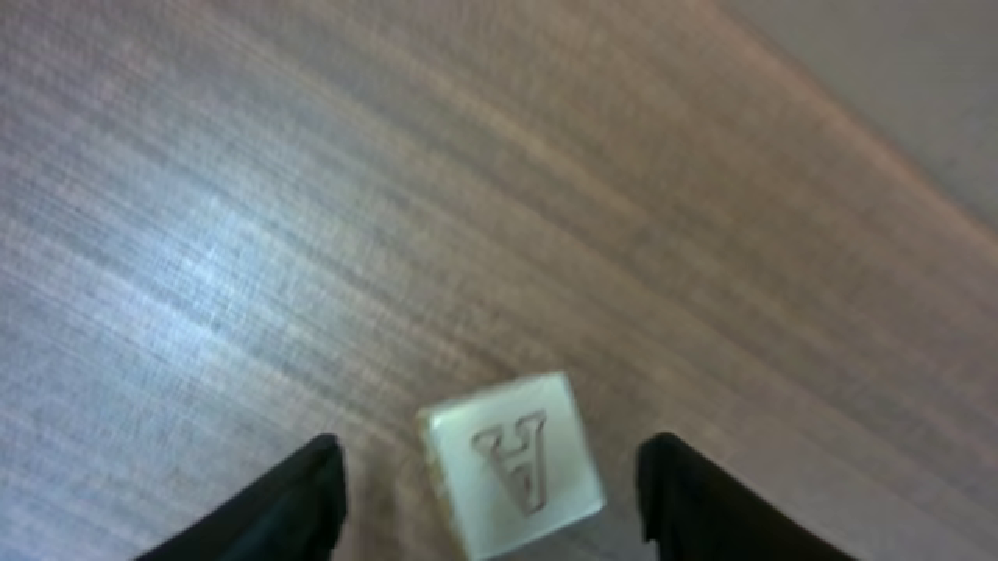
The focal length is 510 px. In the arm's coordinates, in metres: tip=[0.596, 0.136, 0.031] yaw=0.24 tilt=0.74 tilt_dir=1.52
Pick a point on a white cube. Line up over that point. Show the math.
White cube: at (507, 451)
Where the gripper would land: (482, 455)
Offset right in the picture ≈ 0.005 m
Offset up in the picture ≈ 0.001 m
Picture right, in the arm's axes = (cos(yaw), sin(yaw)) = (cos(0.24), sin(0.24)) = (0.971, 0.238)
Picture up, in the arm's axes = (-sin(yaw), cos(yaw)) = (-0.238, 0.971)
Move = offset right × picture right + offset up × picture up = 0.005 × (0.971, 0.238) + 0.001 × (-0.238, 0.971) = (0.005, 0.002) m
New position = tip + move = (0.596, 0.136) + (0.005, 0.002) = (0.601, 0.138) m
Distance to move = √(0.005² + 0.002²) = 0.005 m
Lined up to begin with (within 0.02 m)? 0.005 < 0.02, so yes
